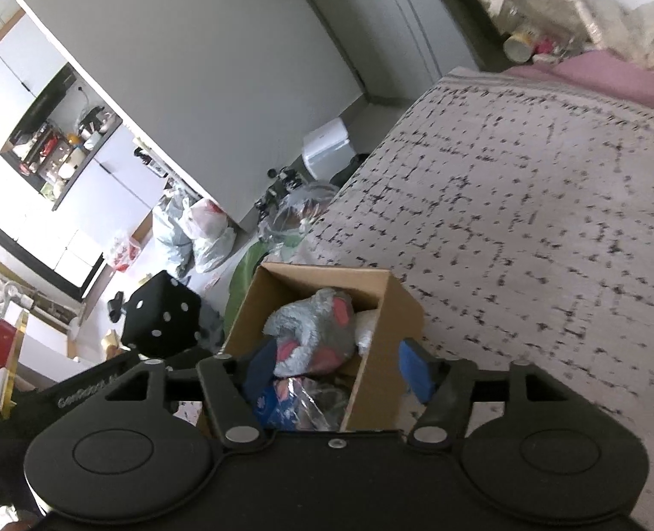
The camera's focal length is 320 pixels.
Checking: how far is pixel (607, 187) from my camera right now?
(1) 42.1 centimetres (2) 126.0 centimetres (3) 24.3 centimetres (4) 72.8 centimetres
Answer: (3)
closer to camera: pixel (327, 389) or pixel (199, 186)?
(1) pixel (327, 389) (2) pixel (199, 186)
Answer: (1)
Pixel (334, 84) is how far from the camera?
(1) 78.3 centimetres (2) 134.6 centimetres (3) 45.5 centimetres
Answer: (2)
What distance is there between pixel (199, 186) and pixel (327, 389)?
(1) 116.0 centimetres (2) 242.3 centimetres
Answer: (1)
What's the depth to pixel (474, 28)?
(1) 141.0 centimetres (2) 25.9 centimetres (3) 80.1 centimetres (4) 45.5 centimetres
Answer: (4)
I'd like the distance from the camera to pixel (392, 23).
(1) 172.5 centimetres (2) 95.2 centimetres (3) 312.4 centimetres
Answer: (2)
